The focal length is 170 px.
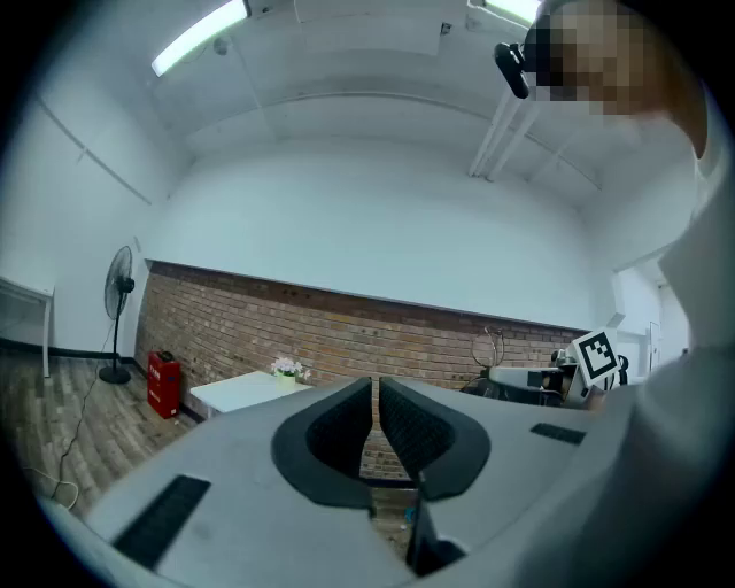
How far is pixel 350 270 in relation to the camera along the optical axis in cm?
112.5

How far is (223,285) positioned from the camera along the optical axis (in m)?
1.258

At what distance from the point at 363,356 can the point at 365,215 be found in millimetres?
1012

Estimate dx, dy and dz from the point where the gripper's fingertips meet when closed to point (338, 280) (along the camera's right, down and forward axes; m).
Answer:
(-0.211, -0.136, 1.000)

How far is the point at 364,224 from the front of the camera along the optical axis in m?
1.203

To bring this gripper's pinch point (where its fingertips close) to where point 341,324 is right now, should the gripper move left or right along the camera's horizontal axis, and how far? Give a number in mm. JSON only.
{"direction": "left", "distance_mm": 202}

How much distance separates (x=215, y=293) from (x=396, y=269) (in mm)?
1561

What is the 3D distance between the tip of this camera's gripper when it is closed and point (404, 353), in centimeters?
110.6

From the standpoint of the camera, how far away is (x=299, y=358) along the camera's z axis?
44.32 inches

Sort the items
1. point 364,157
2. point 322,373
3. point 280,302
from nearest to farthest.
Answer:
point 322,373, point 280,302, point 364,157

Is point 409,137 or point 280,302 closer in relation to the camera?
point 280,302

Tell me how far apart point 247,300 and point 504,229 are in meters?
2.206

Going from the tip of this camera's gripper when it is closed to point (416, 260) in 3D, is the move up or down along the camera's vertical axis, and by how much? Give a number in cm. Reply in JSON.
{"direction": "up", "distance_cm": 28.0}

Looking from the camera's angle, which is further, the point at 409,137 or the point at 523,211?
the point at 409,137

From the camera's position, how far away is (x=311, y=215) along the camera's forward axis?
1.228m

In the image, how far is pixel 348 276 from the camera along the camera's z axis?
3.661 ft

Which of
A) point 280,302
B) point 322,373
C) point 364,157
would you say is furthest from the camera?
point 364,157

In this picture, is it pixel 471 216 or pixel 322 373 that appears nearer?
pixel 322 373

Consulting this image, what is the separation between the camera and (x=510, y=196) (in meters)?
1.281

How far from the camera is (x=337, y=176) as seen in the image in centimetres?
131.5

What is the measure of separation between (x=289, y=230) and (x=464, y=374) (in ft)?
5.473

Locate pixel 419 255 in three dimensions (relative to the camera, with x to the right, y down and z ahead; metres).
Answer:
(0.344, -0.261, 1.147)

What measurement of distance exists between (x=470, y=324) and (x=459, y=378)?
0.399m

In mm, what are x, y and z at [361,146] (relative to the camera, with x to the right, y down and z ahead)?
(-82, -1453, 1406)

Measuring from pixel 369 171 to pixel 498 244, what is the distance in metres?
1.238

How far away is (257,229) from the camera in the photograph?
1.214 metres

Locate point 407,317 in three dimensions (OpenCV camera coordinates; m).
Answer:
(0.263, 0.168, 1.189)
